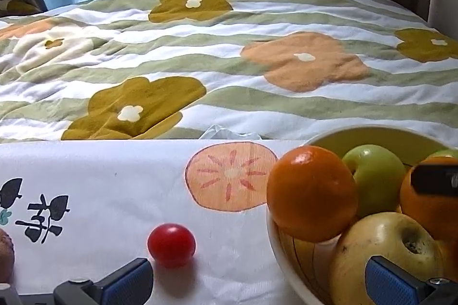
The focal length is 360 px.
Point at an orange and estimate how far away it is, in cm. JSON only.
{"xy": [312, 188], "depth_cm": 21.1}
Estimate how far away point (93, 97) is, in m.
0.722
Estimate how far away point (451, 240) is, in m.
0.213
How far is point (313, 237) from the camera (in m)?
0.217
